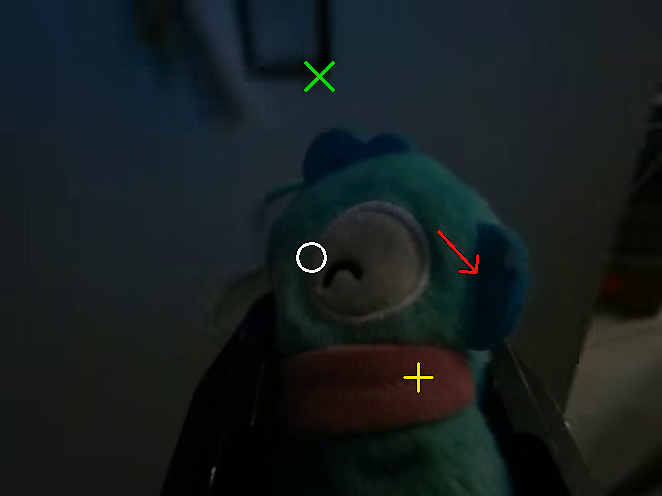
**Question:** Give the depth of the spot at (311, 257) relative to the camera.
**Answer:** 0.080 metres

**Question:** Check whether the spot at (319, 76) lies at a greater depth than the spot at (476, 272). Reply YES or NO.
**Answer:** YES

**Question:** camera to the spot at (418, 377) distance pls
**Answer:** 0.068 metres

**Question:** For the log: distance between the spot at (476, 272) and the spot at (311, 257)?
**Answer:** 0.030 metres

